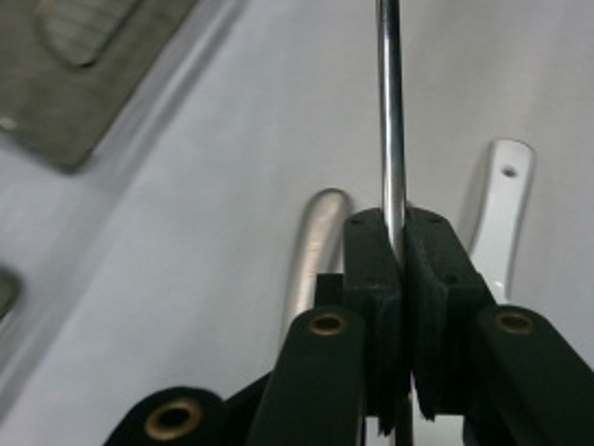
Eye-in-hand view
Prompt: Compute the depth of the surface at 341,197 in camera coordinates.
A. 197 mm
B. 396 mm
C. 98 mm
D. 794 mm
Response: A. 197 mm

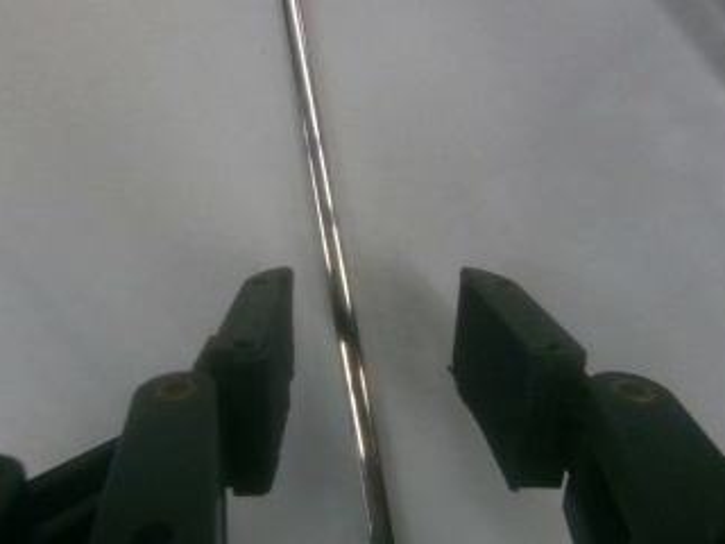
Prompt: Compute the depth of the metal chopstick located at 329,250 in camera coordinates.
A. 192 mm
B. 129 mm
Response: B. 129 mm

